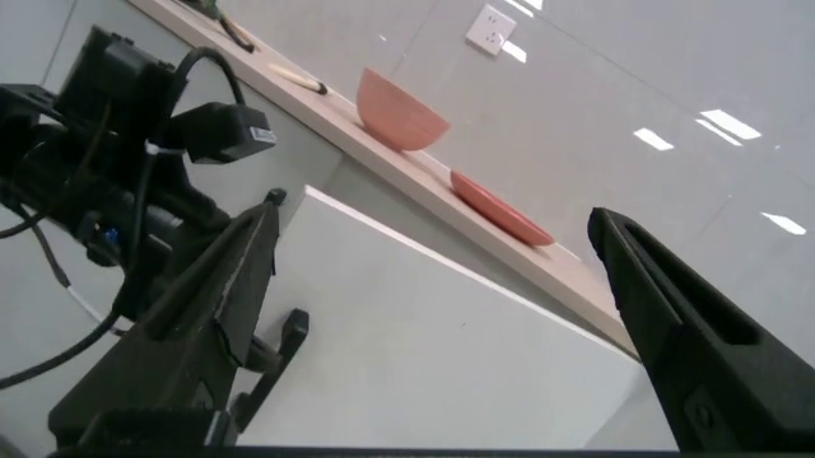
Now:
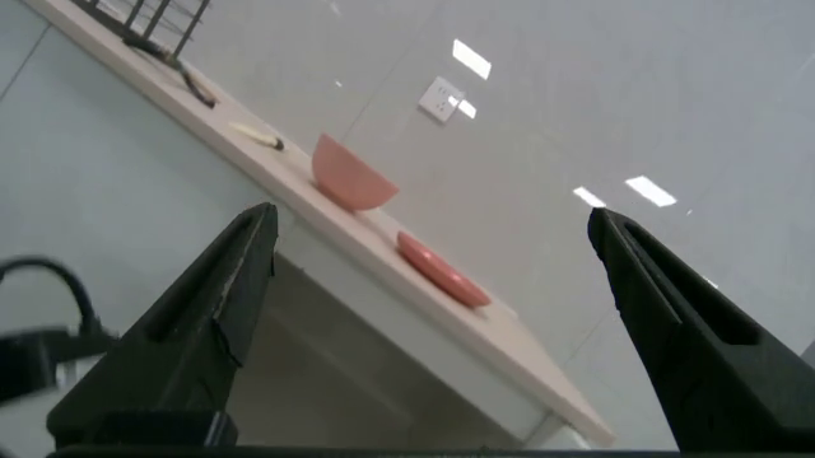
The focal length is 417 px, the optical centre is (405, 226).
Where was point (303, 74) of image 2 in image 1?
[343, 17]
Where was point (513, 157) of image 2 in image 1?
[572, 90]
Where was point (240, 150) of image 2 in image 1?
[282, 89]
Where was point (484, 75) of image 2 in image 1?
[537, 6]
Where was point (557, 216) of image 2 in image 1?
[621, 154]
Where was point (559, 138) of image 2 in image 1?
[625, 65]
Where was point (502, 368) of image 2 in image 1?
[568, 308]
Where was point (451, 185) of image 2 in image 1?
[503, 125]
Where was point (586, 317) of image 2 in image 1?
hidden
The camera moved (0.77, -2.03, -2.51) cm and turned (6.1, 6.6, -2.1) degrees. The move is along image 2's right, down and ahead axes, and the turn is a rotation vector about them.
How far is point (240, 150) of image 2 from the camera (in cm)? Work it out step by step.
Match in image 1: (282, 89)
Lens distortion: small
Without the rotation = (282, 89) rotated by (-6.1, -6.6, 2.1) degrees = (237, 127)
Disparity in y = 127 − 150 = -23 px
Pixels from centre = 127 − 226 = -99 px
Depth = (focal length × move down − pixels from centre × move ahead) ÷ disparity = (417 × (-2.03) − (-99) × (-2.51)) ÷ (-23) = (-846.51 − 248.49) ÷ (-23) = -1095 ÷ (-23) = 47.6 cm
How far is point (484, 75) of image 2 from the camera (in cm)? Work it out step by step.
Match in image 1: (537, 6)
Lens distortion: small
Without the rotation = (537, 6) rotated by (-6.1, -6.6, 2.1) degrees = (487, 69)
Disparity in y = 69 − 75 = -6 px, too small to triangulate
Depth by eye ≈ 101.7 cm
